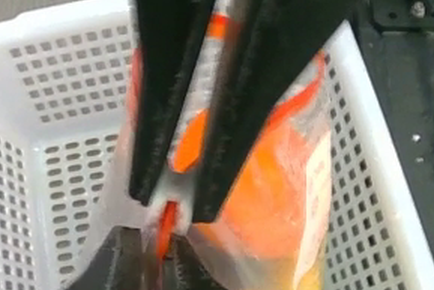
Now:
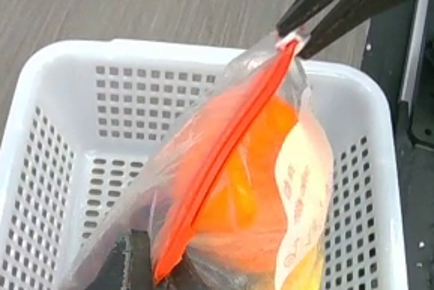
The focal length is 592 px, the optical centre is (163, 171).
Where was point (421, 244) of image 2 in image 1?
[416, 137]
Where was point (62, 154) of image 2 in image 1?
[6, 154]
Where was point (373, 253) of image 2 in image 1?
[363, 165]
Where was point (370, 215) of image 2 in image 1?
[349, 125]
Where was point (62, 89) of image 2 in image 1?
out of view
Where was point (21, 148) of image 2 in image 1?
out of view
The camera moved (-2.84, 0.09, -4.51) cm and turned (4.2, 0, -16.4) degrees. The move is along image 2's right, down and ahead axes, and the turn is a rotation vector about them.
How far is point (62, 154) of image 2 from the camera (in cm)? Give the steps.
Match in image 1: (6, 154)
Lens distortion: small
Corrected for the turn = (6, 154) rotated by (-4.2, 0, 16.4) degrees = (11, 153)
Disparity in x = 11 - 62 = -51 px
Pixels from centre = 11 - 163 = -152 px
Depth = (focal length * move right - pixels from centre * move ahead) / disparity = (592 * (-2.84) - (-152) * (-4.51)) / (-51) = (-1681.28 - 685.52) / (-51) = -2366.8 / (-51) = 46.4 cm
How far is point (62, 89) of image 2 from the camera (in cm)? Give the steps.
Match in image 1: out of view, so can't triangulate
Estimated depth: about 44.2 cm
